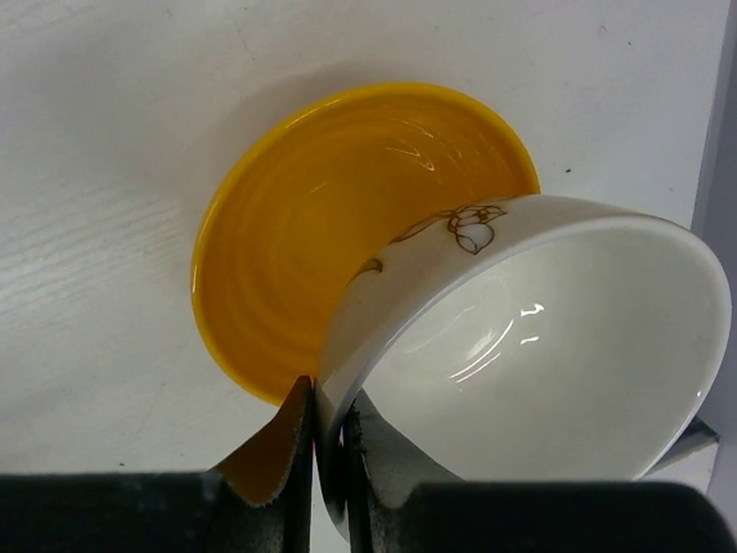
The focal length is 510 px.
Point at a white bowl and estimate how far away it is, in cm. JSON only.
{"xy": [538, 337], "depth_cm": 17.0}
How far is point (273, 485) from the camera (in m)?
0.075
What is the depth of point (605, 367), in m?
0.162
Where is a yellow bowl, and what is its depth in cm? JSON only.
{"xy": [378, 157], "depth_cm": 18.8}
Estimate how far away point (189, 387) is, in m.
0.231
